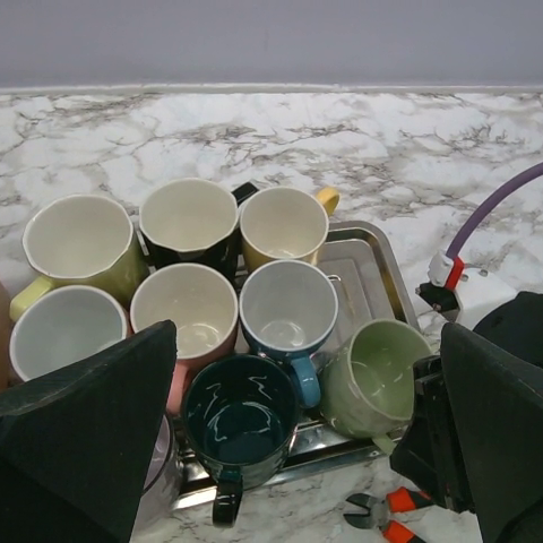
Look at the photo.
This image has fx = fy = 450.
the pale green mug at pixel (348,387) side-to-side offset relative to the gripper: 2.3 cm to the right.
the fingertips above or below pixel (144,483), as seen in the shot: Above.
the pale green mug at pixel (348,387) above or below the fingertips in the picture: Below.
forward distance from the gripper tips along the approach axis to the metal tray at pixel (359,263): 26.4 cm.
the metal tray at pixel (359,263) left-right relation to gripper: Right.
